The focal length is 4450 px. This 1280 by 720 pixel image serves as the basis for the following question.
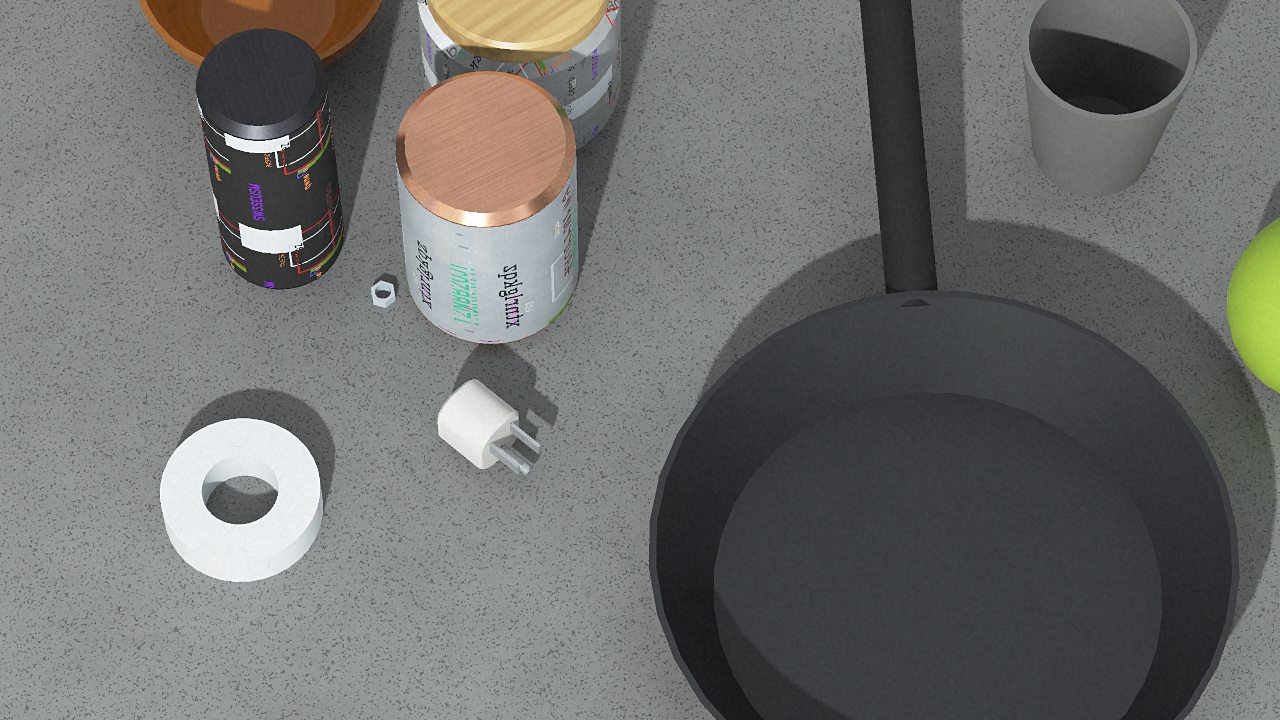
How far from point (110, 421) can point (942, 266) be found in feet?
1.19

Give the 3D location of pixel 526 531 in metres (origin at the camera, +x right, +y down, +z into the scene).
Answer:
(-0.047, 0.072, 1.859)

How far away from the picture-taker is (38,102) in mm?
1956

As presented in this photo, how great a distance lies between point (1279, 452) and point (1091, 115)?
16.4 cm

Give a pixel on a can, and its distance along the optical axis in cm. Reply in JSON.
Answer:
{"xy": [271, 157], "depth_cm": 180.9}

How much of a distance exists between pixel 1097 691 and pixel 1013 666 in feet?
0.12

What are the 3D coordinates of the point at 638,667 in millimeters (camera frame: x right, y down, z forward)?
(-1, 126, 1830)

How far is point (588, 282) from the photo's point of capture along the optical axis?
191.4cm

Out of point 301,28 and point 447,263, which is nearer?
point 447,263

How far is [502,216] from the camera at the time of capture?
5.920ft

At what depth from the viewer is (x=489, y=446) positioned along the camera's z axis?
1.85 m

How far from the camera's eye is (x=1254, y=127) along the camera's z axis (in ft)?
6.40

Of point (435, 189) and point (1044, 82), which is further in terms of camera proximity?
point (1044, 82)

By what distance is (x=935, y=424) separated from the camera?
1.88 m

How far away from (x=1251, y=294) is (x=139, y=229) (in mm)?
478

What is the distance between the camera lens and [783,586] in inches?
72.54

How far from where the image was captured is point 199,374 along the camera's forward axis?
1.89m
